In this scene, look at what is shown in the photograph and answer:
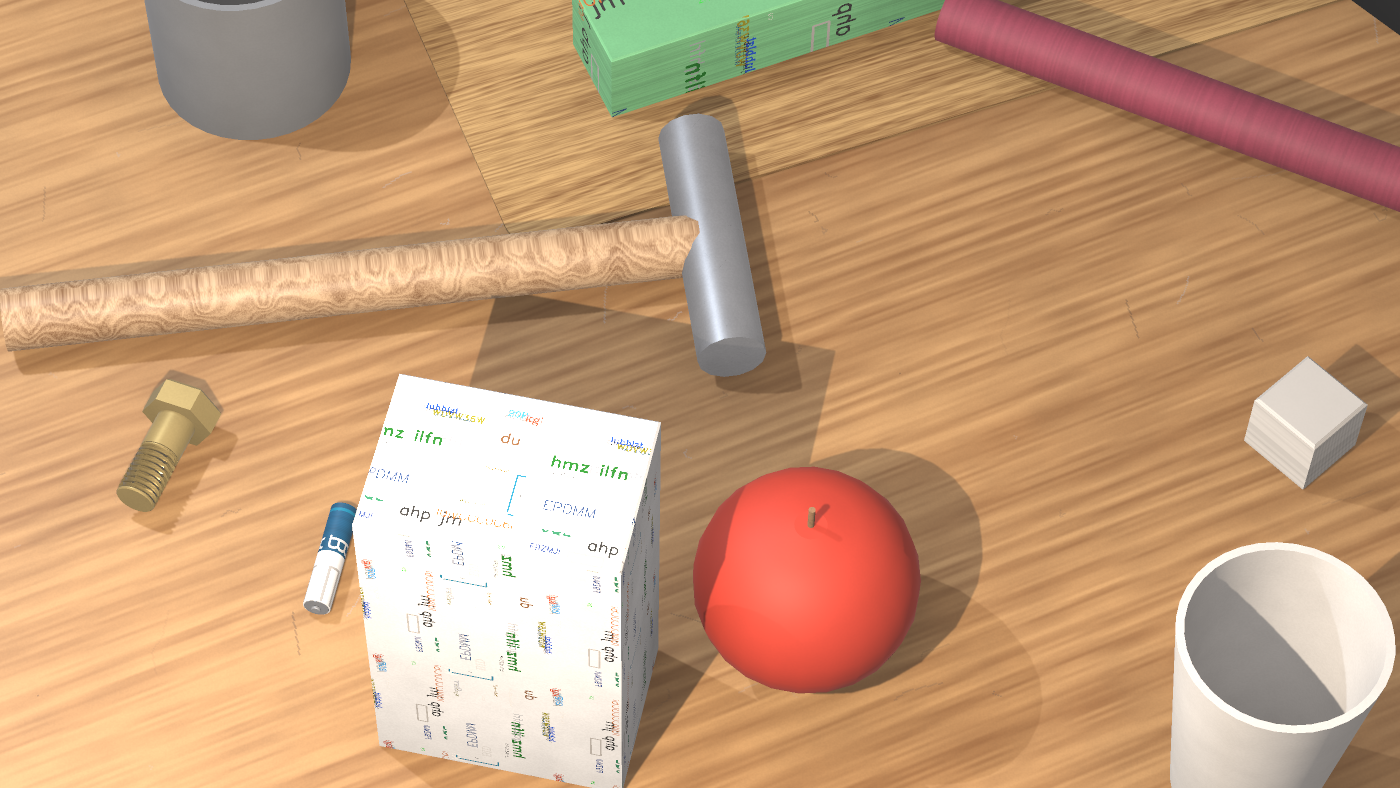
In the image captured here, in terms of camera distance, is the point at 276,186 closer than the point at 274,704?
No

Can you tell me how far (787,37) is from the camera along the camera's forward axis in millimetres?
1463

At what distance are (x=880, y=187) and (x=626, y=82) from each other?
0.112 metres

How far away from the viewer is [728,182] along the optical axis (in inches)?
55.65

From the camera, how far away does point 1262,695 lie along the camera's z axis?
1.292 m

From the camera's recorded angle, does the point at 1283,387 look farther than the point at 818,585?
Yes

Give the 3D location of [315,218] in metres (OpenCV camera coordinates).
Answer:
(-0.155, -0.071, 1.429)

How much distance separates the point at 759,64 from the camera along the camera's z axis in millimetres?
1470

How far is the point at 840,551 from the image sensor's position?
1.259 meters

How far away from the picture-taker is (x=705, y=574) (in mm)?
1276

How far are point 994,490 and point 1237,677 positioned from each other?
130 millimetres

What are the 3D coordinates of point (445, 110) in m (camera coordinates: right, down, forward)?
(-0.105, -0.117, 1.461)

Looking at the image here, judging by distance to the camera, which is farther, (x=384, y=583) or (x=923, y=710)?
(x=923, y=710)

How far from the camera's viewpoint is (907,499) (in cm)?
136.0

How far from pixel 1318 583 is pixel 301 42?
462 mm

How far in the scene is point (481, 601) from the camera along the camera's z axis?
1.192 meters

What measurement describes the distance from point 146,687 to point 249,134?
0.256m
